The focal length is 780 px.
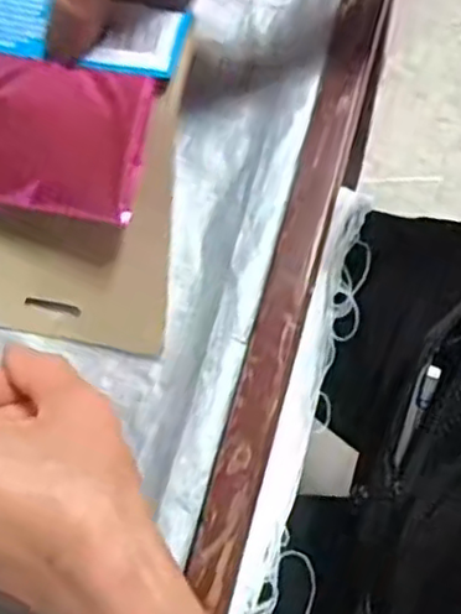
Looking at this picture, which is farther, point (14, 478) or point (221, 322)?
point (221, 322)

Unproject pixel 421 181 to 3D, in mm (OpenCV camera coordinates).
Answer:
(275, -179, 1112)

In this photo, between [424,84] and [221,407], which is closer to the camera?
[221,407]

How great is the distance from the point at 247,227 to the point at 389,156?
79.4 centimetres

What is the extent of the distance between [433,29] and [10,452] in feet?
3.48

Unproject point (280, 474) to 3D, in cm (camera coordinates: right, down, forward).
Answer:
(3.6, 12.0, 55.4)

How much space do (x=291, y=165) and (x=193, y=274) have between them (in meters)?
0.07

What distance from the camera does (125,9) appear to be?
333 mm

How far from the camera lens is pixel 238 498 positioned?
1.120 feet

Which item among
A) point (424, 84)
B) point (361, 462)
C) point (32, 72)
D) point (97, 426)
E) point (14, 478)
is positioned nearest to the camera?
point (14, 478)

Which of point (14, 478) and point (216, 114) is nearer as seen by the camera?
point (14, 478)

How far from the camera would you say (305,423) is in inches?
22.29

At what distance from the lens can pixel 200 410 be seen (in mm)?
355

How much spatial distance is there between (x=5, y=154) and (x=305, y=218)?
0.451 ft

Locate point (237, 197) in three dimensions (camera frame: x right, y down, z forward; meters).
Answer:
(0.004, -0.053, 0.382)

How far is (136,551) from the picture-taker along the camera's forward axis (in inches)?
11.32

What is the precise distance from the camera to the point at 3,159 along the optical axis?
1.177ft

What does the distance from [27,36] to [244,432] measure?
0.20 meters

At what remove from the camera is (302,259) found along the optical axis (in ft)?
1.20

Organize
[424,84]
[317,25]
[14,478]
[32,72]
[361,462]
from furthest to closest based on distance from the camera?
1. [424,84]
2. [361,462]
3. [317,25]
4. [32,72]
5. [14,478]

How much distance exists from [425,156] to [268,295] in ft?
2.69

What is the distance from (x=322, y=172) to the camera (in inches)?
14.75

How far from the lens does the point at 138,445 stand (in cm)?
36.2
